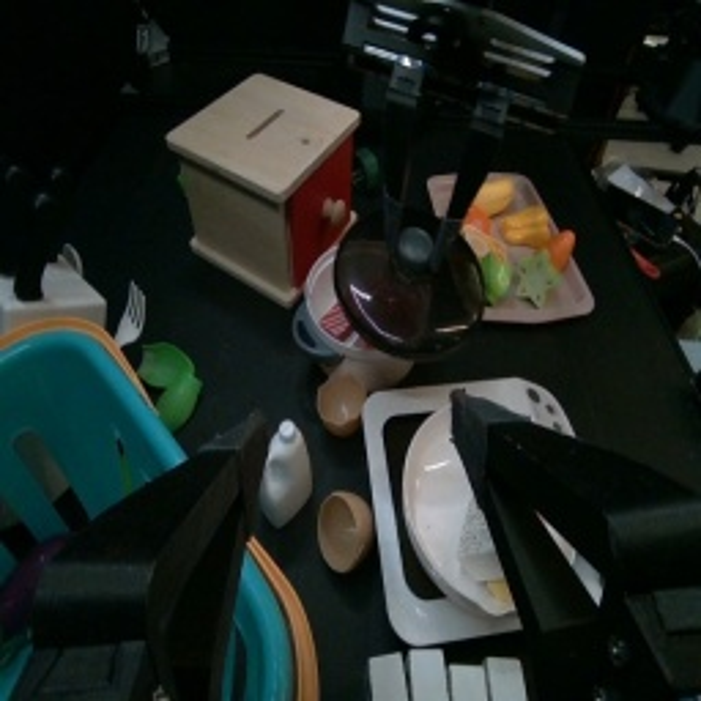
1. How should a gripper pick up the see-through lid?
Grip the knob and lift straight up.
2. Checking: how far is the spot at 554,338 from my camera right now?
49 cm
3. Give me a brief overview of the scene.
A dark surface holds what look like toy kitchen items, including eggshell halves, a small white bottle, a pot with a dark see-through lid and a tray of colorful pretend food. A wooden box with a red door stands toward the back, and a teal basket is on the left. Black gripper parts reach into view from the bottom and the top.
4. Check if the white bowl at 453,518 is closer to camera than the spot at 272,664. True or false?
false
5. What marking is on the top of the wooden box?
There is a narrow, dark slot cut into its top.
